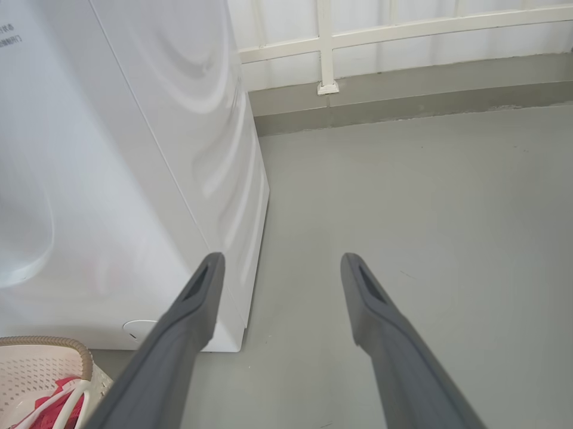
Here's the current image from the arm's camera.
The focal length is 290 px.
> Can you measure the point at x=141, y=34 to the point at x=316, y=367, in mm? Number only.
436
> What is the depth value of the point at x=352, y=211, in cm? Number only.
63.3
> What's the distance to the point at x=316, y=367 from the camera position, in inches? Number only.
16.2
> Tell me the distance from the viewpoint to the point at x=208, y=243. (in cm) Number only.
33.5
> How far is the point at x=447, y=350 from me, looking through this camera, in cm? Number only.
40.1
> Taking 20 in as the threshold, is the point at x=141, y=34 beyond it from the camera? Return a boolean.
False
